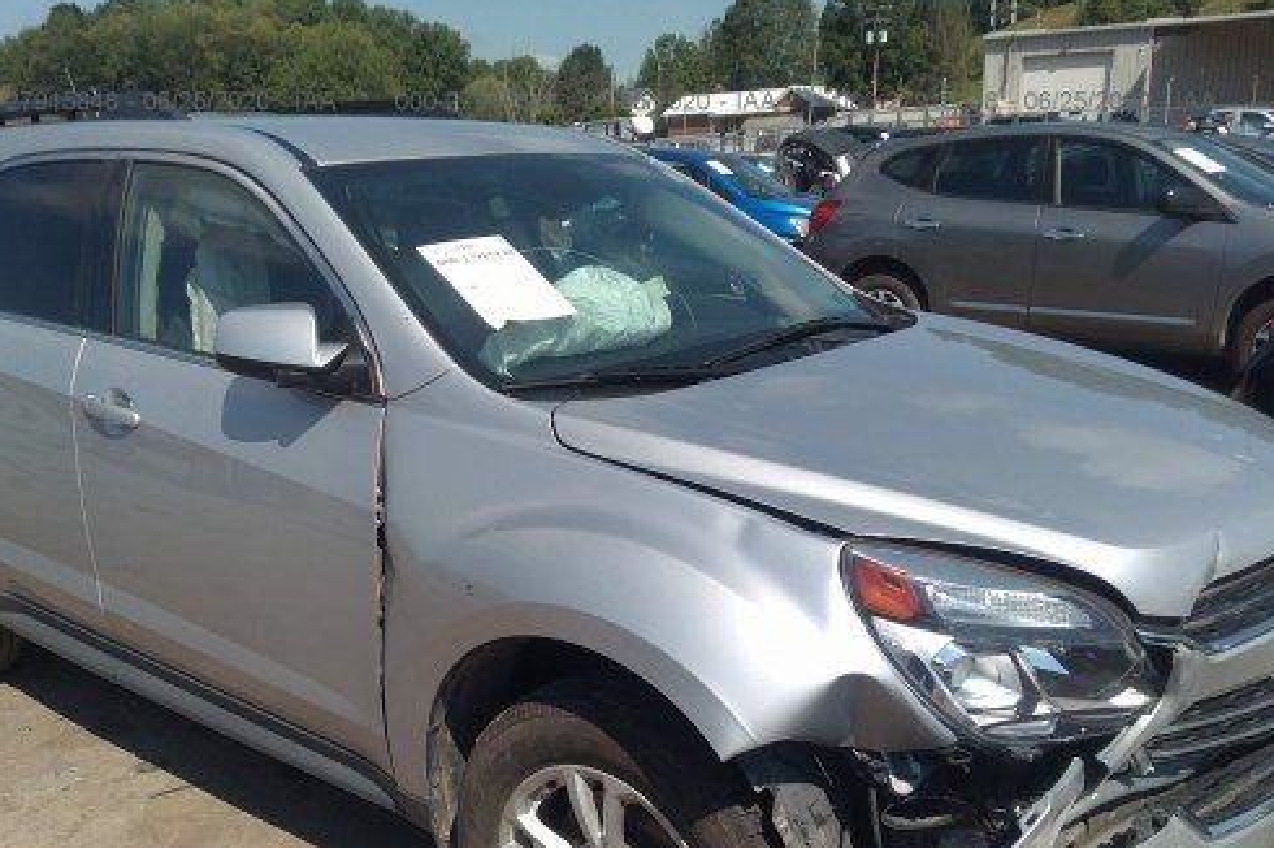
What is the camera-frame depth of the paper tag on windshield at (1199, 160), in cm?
819.5
